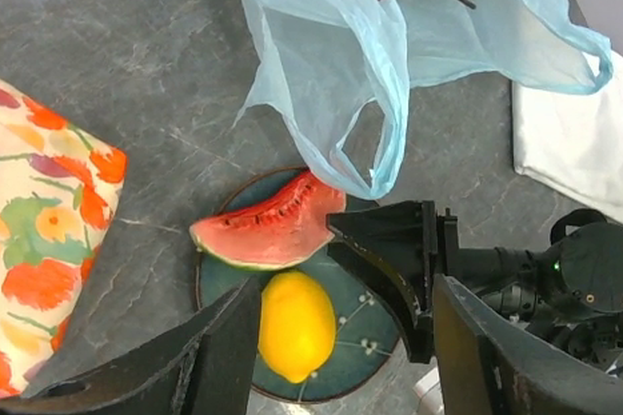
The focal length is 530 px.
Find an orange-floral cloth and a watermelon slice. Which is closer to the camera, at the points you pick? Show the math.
Orange-floral cloth: at (18, 190), depth ≈ 36.0 cm
Watermelon slice: at (272, 234), depth ≈ 43.7 cm
Compare the depths: 36.0 < 43.7
Closer: orange-floral cloth
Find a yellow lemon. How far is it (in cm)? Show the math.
Position in the image: (296, 316)
Edge pixels: (293, 383), (302, 274)
Apparent span = √((302 − 293)² + (383 − 274)²) = 109 px
Real span ≈ 8.8 cm
Depth = focal length × real span ÷ apparent span = 530 × 8.8 ÷ 109 = 42.8 cm
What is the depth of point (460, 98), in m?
0.641
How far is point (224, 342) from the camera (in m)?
0.107
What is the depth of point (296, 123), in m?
0.415
